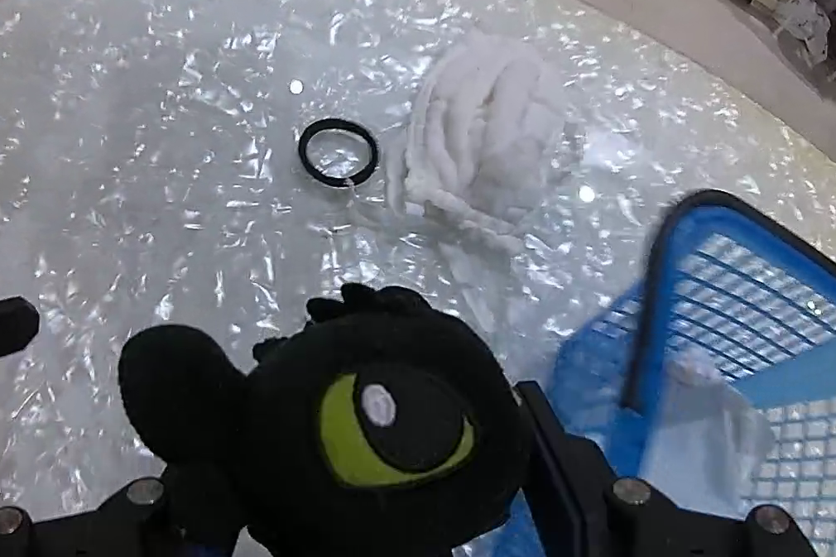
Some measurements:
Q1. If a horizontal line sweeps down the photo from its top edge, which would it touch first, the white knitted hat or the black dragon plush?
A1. the white knitted hat

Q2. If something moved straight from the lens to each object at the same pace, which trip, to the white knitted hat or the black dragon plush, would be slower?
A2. the white knitted hat

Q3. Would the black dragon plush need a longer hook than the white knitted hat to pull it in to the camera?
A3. no

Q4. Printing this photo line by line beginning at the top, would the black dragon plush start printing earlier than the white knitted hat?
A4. no

